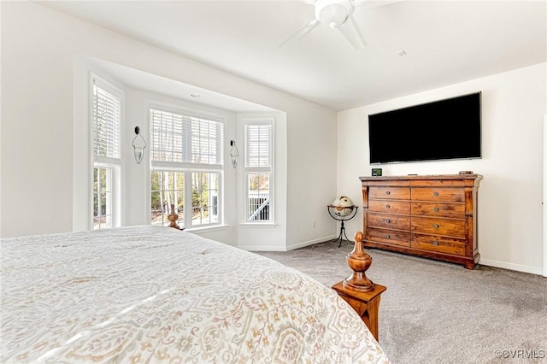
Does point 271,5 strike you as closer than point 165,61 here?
Yes

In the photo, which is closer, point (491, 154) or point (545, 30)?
point (545, 30)

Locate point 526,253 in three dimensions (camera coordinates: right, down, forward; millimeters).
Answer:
(3262, 919, 3391)

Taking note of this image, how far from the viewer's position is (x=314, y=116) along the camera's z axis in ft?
16.5

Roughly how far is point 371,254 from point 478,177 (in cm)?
183

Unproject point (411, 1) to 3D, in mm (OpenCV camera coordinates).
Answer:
(1148, -1504, 2191)

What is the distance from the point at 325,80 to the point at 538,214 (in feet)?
10.6

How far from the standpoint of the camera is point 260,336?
0.68 m

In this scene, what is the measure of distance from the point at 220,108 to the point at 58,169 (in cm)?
244

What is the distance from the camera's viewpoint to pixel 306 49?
296 centimetres

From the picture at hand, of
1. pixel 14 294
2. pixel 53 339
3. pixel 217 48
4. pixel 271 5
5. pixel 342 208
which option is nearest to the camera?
pixel 53 339

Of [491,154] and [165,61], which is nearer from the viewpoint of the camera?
[165,61]

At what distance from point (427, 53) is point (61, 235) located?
12.6ft

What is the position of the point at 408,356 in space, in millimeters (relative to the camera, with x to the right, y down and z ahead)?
(878, 1141, 1719)

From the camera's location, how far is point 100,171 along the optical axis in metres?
3.11

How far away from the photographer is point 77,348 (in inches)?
20.1

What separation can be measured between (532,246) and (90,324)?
4652 millimetres

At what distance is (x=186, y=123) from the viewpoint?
4.04m

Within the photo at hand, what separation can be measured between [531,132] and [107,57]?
506 cm

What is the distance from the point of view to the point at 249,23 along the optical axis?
248 centimetres

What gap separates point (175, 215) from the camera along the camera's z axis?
249cm

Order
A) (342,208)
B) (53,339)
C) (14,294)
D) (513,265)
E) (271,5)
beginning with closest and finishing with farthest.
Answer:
(53,339)
(14,294)
(271,5)
(513,265)
(342,208)

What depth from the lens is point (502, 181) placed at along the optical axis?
3.58m
